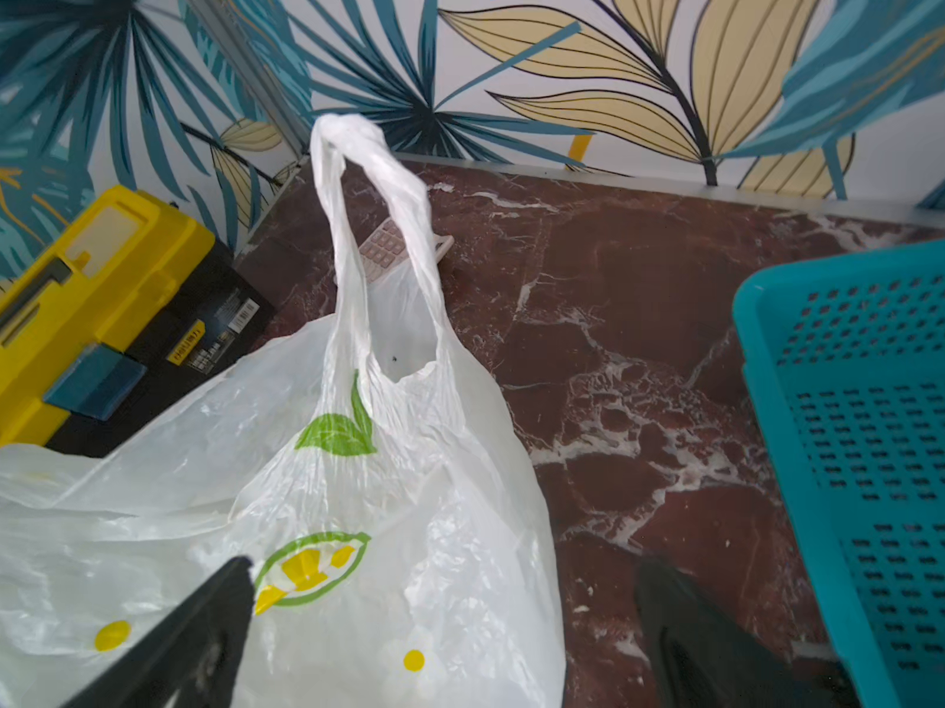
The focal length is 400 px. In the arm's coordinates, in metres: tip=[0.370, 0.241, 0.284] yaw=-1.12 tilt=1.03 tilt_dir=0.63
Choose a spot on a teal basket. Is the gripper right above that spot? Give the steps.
Teal basket: pixel (879, 337)
Going straight down, the gripper lands at: (541, 597)
Error right in the image: about 0.264 m
Error up in the image: about 0.151 m
Image right, in the arm's axes = (cos(yaw), sin(yaw)) = (cos(-1.12), sin(-1.12)) = (0.436, -0.900)
Image up, in the arm's axes = (-sin(yaw), cos(yaw)) = (0.900, 0.436)
Move = error right * image right + error up * image up = 0.264 * (0.436, -0.900) + 0.151 * (0.900, 0.436) = (0.251, -0.172) m
Target = tip + move = (0.370, 0.241) + (0.251, -0.172) = (0.621, 0.069) m
Length of the move = sqrt(0.251^2 + (-0.172)^2) = 0.304 m
Lined up (within 0.02 m)? 0.304 >= 0.02, so no
